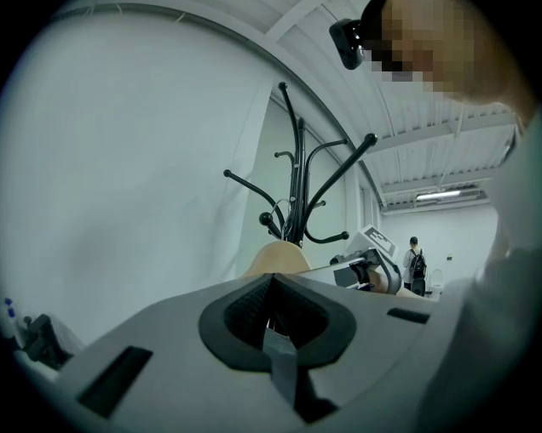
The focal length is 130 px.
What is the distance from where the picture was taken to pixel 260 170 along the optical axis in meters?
0.774

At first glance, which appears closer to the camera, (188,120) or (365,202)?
(188,120)

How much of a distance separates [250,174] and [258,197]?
22.6 cm

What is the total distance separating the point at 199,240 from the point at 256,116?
0.665 meters

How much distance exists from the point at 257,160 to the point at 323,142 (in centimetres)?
104.6

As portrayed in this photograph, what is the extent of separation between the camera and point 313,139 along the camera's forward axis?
1242 mm

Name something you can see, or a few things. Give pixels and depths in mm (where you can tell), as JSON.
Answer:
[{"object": "rack", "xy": [296, 194], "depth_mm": 303}, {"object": "grey garment", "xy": [278, 355]}]

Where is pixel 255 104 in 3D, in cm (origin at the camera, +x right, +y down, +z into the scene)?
(-9.0, -63.2, 58.1)

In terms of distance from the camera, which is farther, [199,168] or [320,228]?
[320,228]

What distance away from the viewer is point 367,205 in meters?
2.199

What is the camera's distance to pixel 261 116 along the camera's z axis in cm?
59.6

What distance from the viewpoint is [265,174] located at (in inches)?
31.36

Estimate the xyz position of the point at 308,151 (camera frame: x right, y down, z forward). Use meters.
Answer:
(0.372, -0.637, 1.154)

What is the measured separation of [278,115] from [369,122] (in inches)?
49.33

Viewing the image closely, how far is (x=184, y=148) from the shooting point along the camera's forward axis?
376 millimetres

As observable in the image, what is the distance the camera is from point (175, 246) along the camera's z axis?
34.8 centimetres

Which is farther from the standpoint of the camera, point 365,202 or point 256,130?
point 365,202

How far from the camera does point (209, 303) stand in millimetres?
59
